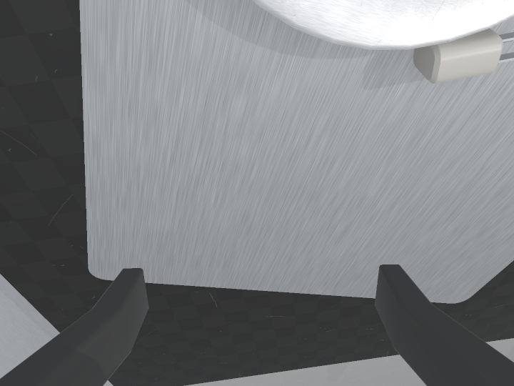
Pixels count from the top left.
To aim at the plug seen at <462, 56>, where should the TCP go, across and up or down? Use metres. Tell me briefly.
Approximately 0.112 m to the right and 0.057 m up.
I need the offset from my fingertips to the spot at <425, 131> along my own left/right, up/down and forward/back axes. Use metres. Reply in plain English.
0.124 m to the right, 0.003 m up and 0.187 m forward, gripper frame.
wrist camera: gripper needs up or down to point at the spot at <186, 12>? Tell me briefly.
Up from the camera's view.
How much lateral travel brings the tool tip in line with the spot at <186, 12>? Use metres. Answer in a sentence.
That's 0.040 m to the left.
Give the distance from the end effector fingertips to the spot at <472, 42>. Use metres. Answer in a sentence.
The gap is 0.188 m.
